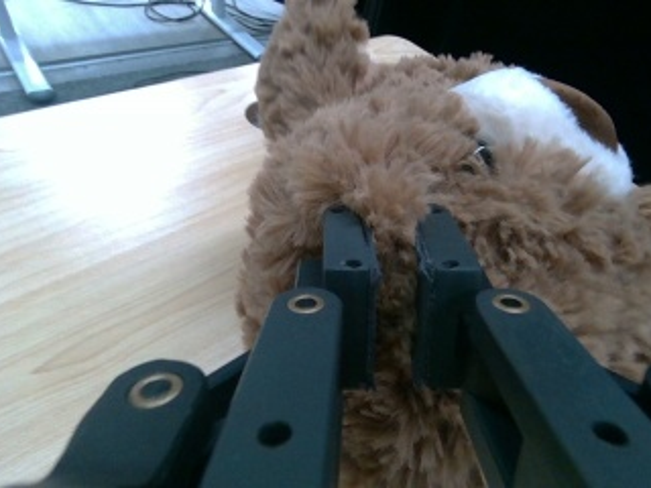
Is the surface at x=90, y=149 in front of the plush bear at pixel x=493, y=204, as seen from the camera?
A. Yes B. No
B. No
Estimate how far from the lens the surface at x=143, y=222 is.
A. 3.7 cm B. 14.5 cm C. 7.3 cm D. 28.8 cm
D. 28.8 cm
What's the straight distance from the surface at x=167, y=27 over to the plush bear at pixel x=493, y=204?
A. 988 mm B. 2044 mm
B. 2044 mm
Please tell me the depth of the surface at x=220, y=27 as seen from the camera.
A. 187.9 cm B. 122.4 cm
A. 187.9 cm
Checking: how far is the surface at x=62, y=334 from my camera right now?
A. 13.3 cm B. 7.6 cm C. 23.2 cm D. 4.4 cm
C. 23.2 cm
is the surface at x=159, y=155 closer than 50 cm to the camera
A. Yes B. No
A. Yes
